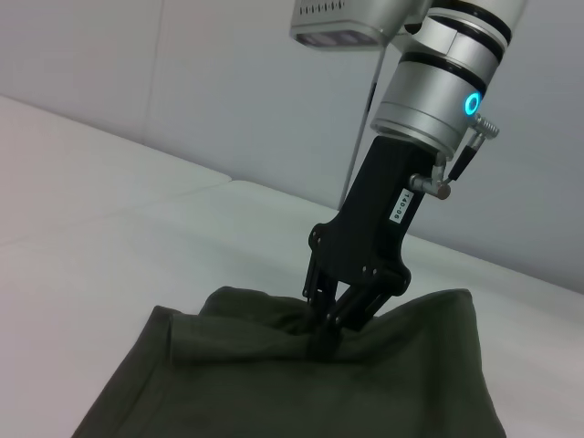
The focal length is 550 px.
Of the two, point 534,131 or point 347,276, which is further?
point 534,131

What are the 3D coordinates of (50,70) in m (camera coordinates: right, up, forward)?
(-0.391, 0.253, 0.936)

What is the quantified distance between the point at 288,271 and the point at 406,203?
243mm

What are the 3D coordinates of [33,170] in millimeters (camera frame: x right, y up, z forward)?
(-308, 64, 685)

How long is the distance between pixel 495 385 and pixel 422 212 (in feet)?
1.16

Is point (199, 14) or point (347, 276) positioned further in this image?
point (199, 14)

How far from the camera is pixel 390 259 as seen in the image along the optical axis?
354 millimetres

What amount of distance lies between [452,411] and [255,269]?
0.24m

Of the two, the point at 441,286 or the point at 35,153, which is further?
the point at 35,153

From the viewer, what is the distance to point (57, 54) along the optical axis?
92.1cm

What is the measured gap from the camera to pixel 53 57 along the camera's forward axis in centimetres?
92.5

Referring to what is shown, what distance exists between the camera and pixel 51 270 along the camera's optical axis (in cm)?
46.7

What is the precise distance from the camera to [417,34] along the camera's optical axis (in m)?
0.34

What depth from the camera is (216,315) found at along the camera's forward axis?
442 mm

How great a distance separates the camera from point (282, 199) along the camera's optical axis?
0.81m

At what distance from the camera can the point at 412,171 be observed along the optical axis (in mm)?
346

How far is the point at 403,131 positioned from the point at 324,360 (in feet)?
0.60
